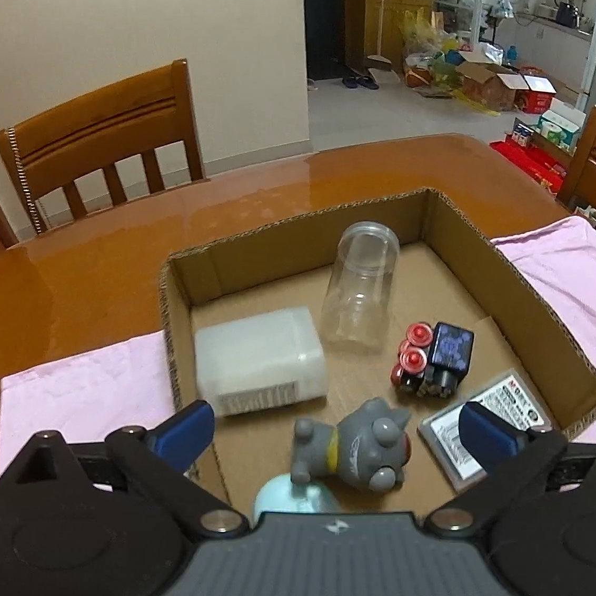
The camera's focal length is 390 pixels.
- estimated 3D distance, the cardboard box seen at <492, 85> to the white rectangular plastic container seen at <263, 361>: 310 cm
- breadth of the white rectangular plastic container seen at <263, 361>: 8 cm
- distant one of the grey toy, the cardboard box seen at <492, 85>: The cardboard box
